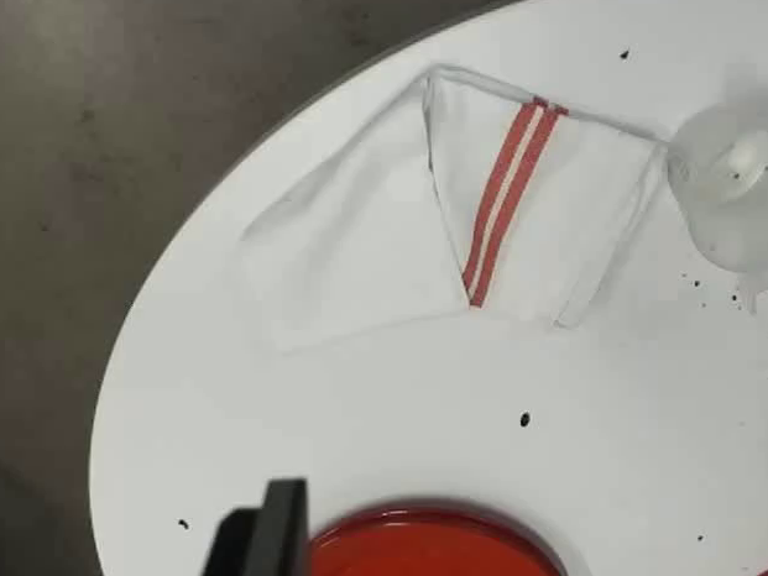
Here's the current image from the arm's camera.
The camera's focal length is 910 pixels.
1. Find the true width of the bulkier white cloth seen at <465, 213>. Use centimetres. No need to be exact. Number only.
16
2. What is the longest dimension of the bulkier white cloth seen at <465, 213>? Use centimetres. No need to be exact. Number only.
26
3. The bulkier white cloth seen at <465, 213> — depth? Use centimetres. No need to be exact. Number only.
60
